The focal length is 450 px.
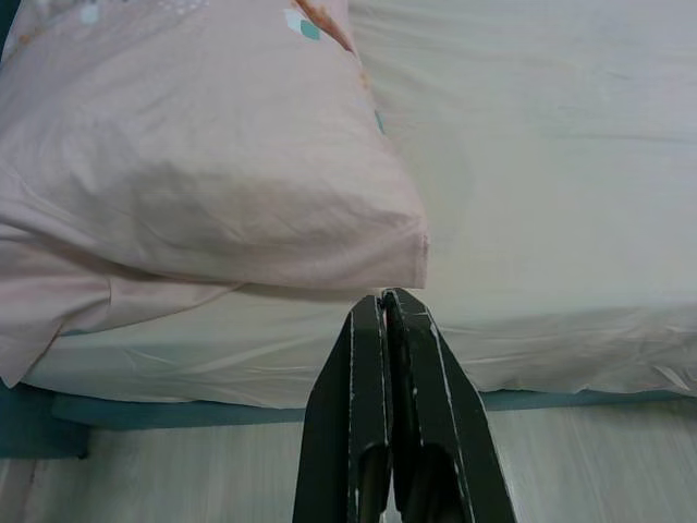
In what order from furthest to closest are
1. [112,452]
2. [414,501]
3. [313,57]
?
[112,452] > [313,57] > [414,501]

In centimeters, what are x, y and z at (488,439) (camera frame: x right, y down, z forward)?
(2.2, 2.8, 6.7)

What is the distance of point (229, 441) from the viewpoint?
75.9cm

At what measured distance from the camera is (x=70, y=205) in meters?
0.31

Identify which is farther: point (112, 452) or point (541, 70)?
point (112, 452)

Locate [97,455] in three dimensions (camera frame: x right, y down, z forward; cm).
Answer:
(-43.2, 34.9, 76.2)

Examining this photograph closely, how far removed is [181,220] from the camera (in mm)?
321

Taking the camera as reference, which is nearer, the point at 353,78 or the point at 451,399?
the point at 451,399

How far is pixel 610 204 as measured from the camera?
1.469ft

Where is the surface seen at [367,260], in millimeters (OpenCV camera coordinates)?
(18, 3, 347)

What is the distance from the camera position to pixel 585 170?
468 mm

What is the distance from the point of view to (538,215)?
44.0 centimetres

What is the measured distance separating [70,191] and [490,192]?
14.68 inches

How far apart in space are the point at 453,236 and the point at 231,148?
22.7 cm

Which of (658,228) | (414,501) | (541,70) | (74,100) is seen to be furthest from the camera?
(541,70)

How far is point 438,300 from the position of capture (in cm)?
40.2

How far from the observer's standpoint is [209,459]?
29.48 inches

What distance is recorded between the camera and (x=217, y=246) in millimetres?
338

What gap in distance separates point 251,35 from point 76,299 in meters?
0.27

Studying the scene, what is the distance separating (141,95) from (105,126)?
0.126ft

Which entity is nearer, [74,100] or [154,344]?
[74,100]

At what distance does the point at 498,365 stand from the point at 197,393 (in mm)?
328

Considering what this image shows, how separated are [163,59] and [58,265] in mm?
187
